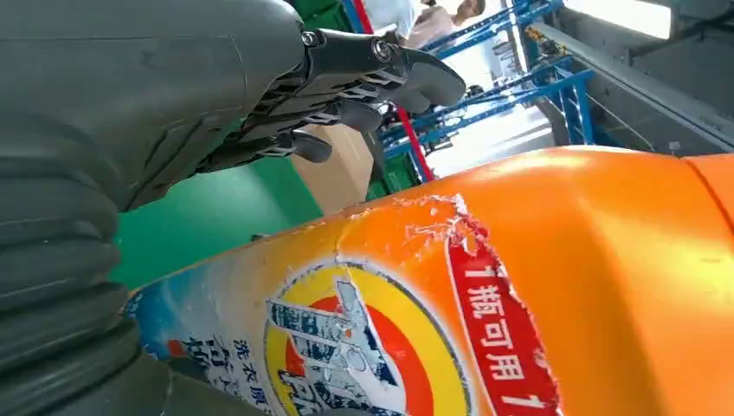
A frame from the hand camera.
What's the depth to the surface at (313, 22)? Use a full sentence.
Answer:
The depth of the surface at (313, 22) is 233.5 centimeters.
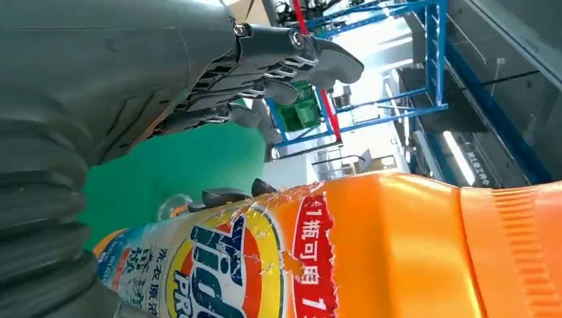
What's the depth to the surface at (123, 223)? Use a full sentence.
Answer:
The depth of the surface at (123, 223) is 39.5 centimeters.
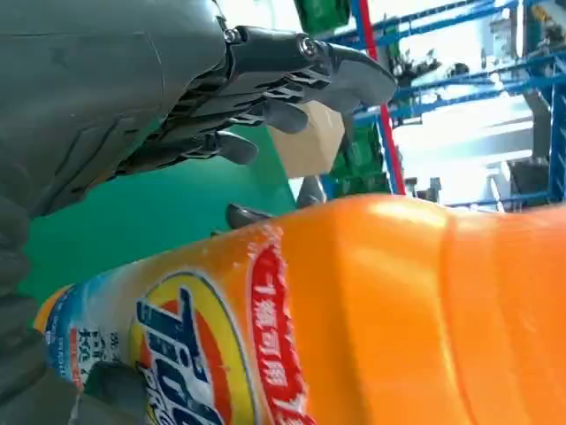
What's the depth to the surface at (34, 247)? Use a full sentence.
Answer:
The depth of the surface at (34, 247) is 35.5 centimeters.
